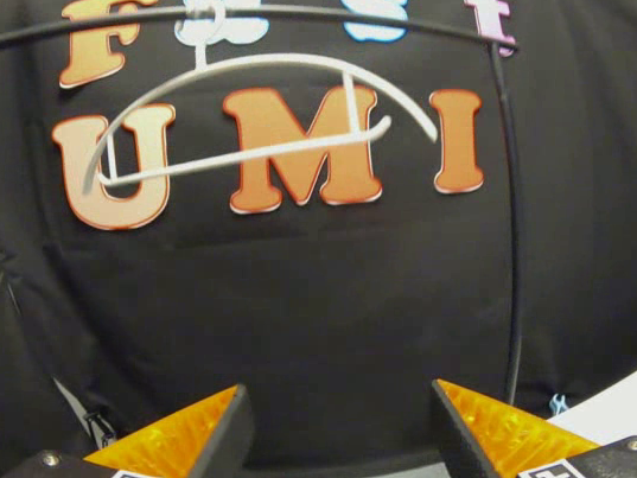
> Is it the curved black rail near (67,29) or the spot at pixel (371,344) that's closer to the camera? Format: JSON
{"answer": "curved black rail near (67,29)"}
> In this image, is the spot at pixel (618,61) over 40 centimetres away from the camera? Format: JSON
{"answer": true}
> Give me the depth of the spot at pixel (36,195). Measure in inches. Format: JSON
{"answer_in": 29.9}
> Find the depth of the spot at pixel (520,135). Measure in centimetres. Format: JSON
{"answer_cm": 99.0}
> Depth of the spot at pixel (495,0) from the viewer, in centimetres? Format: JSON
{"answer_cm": 90.3}
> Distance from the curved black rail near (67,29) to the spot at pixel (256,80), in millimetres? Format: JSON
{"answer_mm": 609}
